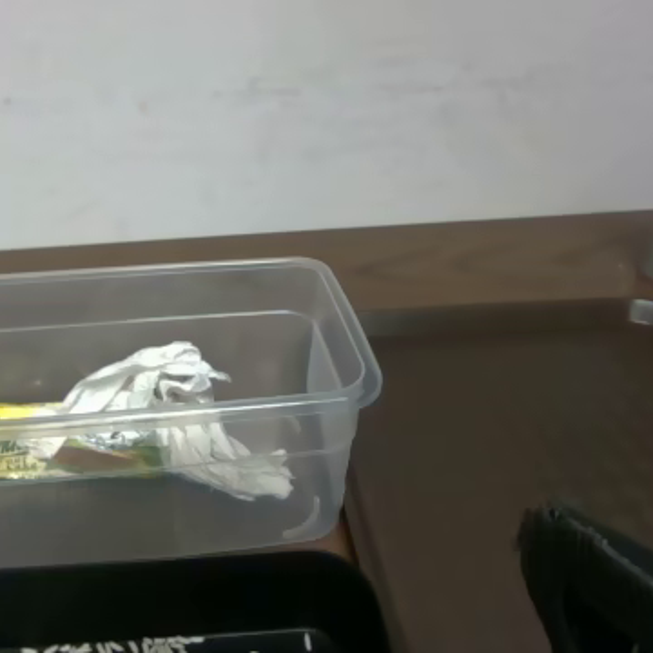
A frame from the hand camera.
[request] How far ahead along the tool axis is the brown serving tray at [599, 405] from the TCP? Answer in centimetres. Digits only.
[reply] 24.5
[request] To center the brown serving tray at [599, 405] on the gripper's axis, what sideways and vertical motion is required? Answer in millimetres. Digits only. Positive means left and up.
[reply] -226, -138
